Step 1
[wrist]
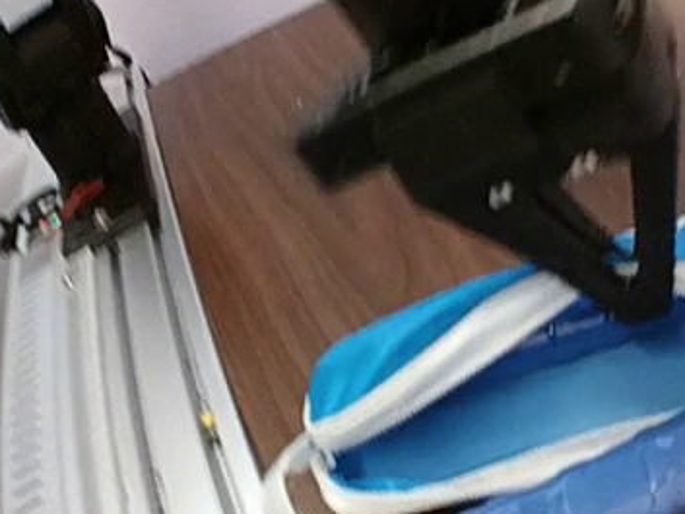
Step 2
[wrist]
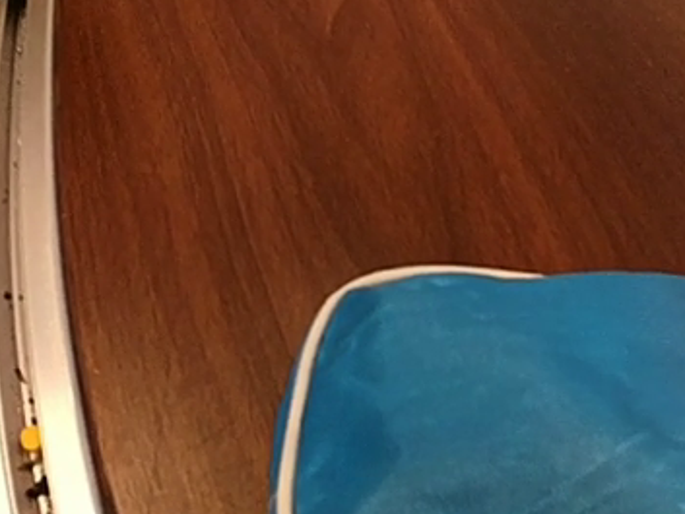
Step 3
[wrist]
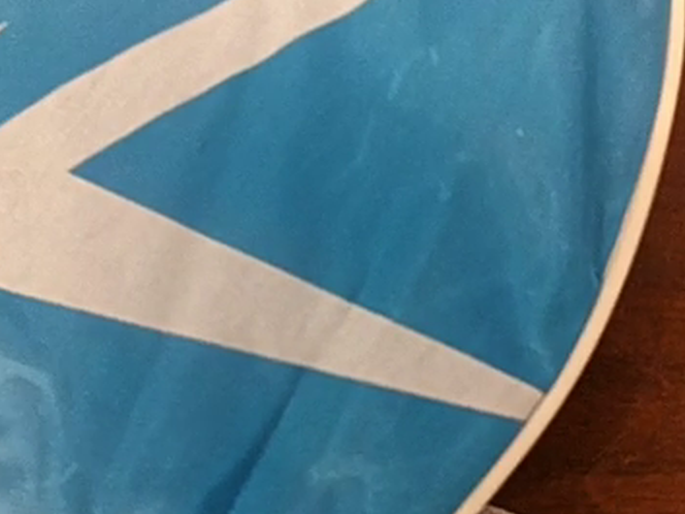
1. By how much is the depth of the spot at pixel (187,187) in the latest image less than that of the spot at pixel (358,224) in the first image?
0.213m
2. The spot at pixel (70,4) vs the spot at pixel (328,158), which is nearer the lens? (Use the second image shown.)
the spot at pixel (328,158)
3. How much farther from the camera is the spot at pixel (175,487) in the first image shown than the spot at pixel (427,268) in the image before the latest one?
0.093m
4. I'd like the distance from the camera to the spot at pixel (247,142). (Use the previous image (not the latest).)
0.174m
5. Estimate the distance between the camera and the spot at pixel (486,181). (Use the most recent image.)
0.097m
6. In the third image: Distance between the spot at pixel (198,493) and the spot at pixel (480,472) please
0.046m
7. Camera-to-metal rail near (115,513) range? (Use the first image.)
0.242m
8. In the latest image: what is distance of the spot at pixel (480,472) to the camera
0.092m
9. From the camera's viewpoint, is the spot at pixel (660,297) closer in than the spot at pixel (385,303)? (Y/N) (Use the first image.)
Y
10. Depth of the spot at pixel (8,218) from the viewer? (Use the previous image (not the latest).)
0.159m
